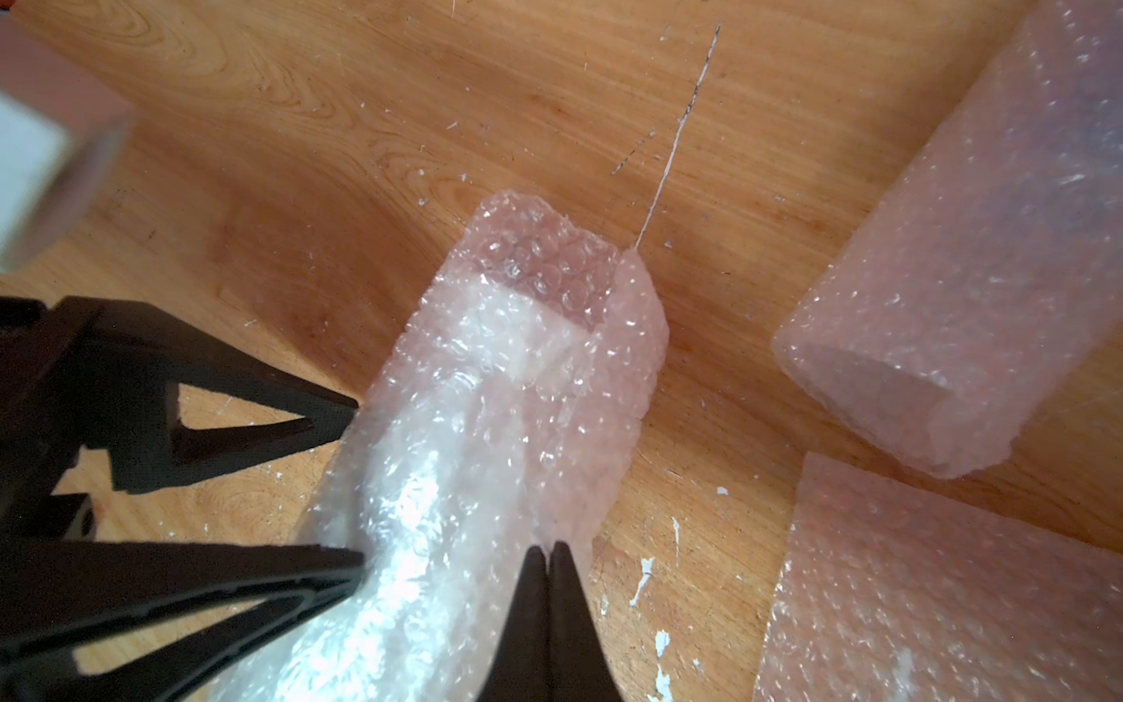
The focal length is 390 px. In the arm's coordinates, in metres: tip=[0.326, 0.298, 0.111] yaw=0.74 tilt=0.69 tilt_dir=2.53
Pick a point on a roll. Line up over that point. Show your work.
Roll: at (486, 395)
Spot straight below the gripper: (586, 502)
Offset right in the picture: about -0.030 m
Offset up in the picture: about 0.042 m
Picture right, in the arm's axes = (cos(yaw), sin(yaw)) = (cos(0.74), sin(0.74)) = (0.738, 0.674)
Picture up, in the arm's axes = (-sin(yaw), cos(yaw)) = (-0.674, 0.738)
Move = offset right * picture right + offset up * picture up = -0.030 * (0.738, 0.674) + 0.042 * (-0.674, 0.738) = (-0.050, 0.011) m
Goal = tip + move = (0.326, 0.298) + (-0.050, 0.011) = (0.276, 0.309) m
Distance to move = sqrt((-0.050)^2 + 0.011^2) = 0.051 m
Lined up before the move (within 0.02 m)? 0.051 >= 0.02, so no
